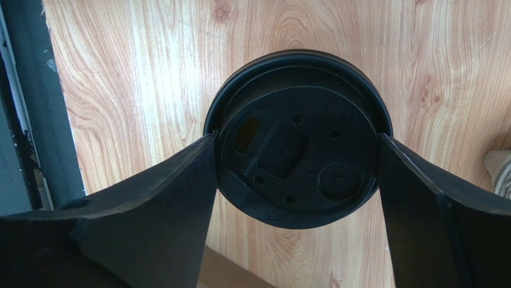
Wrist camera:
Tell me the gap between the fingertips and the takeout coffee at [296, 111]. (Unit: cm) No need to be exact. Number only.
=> 2
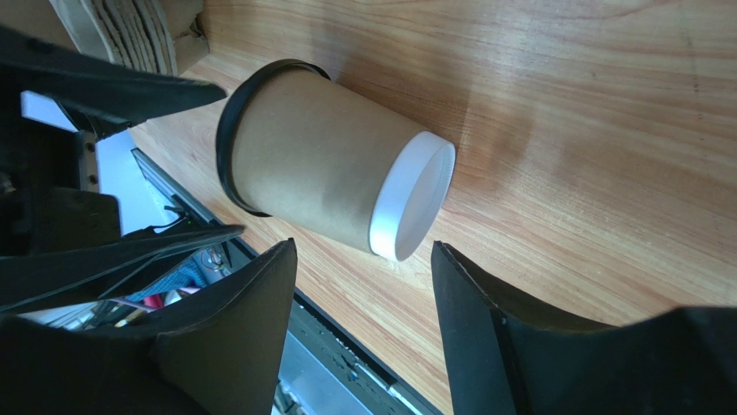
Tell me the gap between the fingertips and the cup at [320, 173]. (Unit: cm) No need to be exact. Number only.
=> 4
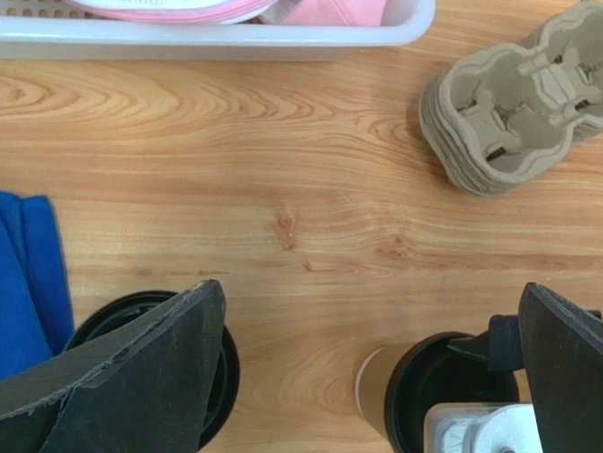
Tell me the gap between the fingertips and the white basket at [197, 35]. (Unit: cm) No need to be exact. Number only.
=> 24
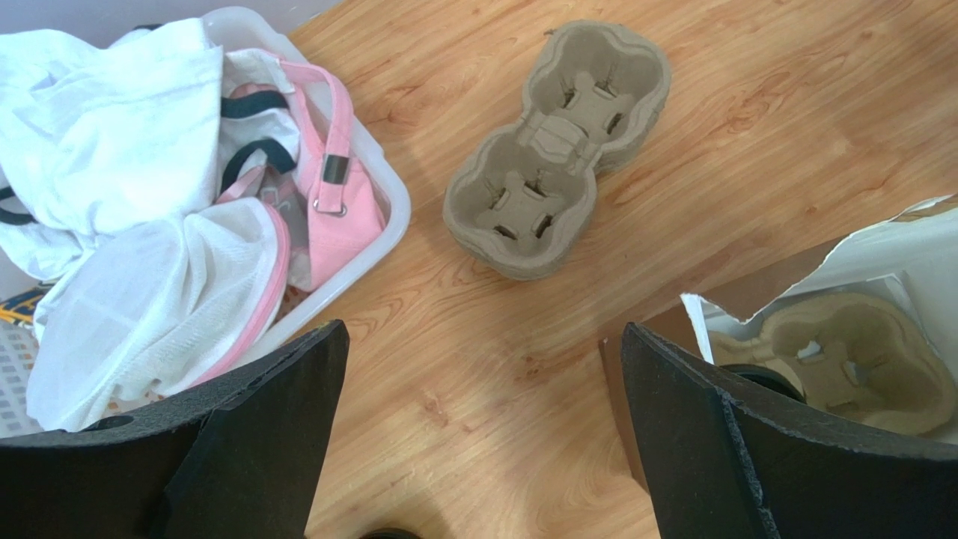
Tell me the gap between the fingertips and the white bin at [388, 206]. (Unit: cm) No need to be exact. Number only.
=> 23
